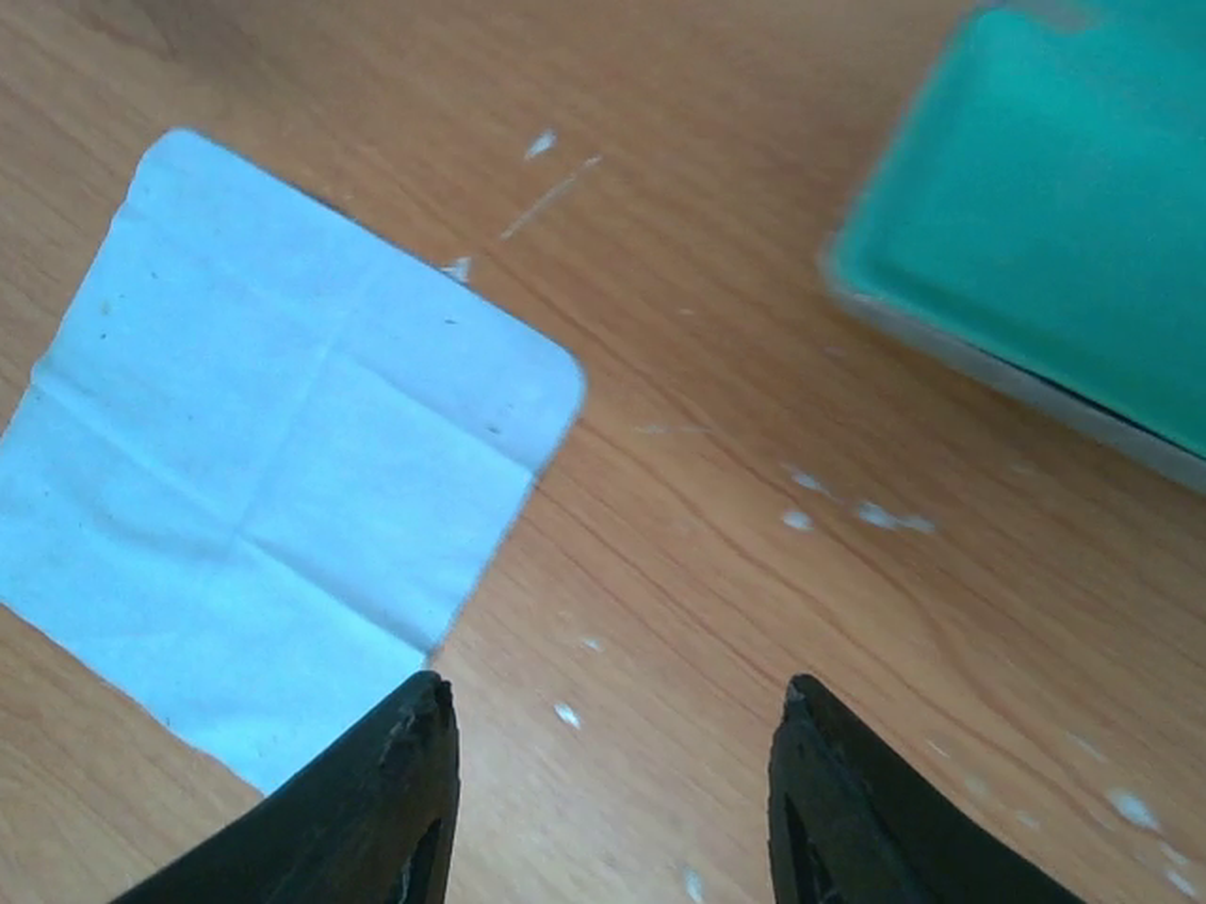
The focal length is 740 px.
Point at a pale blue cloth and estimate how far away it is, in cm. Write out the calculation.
Location: (277, 441)
Edge pixels: (122, 687), (385, 243)
Size in pixels = sqrt((385 - 122)**2 + (687 - 243)**2) = 516 px
Physical size ~ 13.8 cm
Distance = focal length * physical size / size in pixels = 740 * 13.8 / 516 = 19.8 cm
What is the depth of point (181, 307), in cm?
19.2
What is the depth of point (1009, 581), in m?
0.159
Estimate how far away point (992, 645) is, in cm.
15.9
